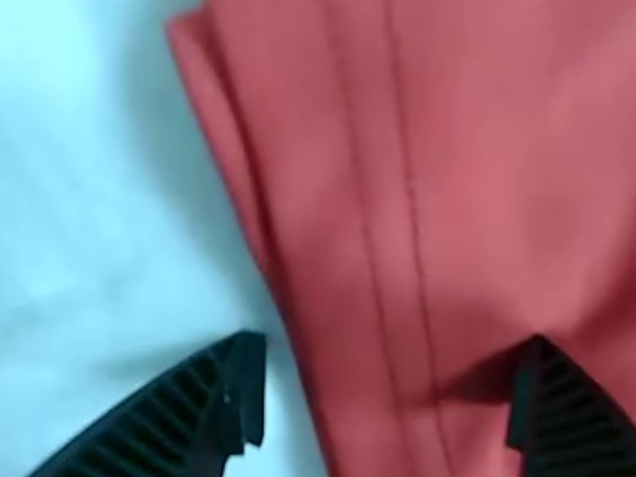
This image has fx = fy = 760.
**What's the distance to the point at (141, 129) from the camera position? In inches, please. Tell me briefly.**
The z-distance from the camera to the point at (141, 129) is 4.4 inches.

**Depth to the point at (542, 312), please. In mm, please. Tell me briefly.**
In this image, the depth of the point at (542, 312) is roughly 129 millimeters.

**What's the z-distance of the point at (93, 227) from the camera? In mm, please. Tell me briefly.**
The point at (93, 227) sits 118 millimeters from the camera.

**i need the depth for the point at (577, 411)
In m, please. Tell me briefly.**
From the viewpoint of this photo, the point at (577, 411) is 0.107 meters away.

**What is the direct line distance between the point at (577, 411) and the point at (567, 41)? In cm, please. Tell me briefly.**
The distance separating the point at (577, 411) and the point at (567, 41) is roughly 5.2 centimeters.

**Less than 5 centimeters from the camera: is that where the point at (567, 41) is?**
No

